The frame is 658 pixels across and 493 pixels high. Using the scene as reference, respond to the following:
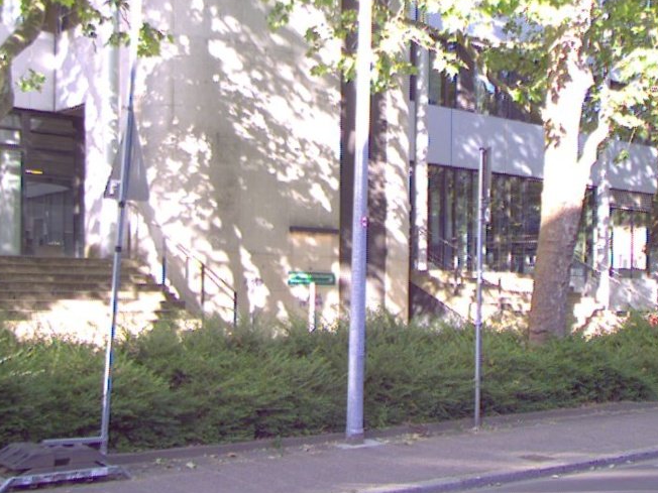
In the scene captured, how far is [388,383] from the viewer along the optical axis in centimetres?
1167

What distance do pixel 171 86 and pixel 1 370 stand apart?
11.5 metres

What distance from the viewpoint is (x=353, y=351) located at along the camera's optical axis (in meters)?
10.5

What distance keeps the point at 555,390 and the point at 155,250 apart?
29.4 ft

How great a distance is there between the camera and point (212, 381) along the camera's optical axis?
1014cm

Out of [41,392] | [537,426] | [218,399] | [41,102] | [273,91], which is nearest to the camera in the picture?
[41,392]

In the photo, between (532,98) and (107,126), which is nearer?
(532,98)

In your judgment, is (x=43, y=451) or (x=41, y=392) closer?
(x=43, y=451)

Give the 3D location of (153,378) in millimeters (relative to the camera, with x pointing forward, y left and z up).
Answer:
(9673, 1693, -1230)

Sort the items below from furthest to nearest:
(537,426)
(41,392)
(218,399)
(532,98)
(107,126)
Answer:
(107,126) > (532,98) > (537,426) > (218,399) > (41,392)

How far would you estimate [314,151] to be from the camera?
68.2 ft

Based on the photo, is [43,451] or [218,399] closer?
[43,451]

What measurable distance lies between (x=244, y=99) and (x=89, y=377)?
11.3 meters

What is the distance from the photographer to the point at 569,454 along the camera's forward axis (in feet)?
33.2

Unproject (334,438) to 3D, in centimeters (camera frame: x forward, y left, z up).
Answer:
(1047, -7, -194)

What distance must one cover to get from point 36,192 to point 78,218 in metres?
2.06

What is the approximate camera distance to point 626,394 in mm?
14141

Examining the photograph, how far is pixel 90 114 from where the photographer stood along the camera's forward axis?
68.4 ft

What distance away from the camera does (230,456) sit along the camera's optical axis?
937 cm

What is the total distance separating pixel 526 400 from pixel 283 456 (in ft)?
14.0

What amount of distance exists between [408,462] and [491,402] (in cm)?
308

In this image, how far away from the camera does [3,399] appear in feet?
27.2

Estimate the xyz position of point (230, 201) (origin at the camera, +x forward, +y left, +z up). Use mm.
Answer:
(19432, 1892, 828)
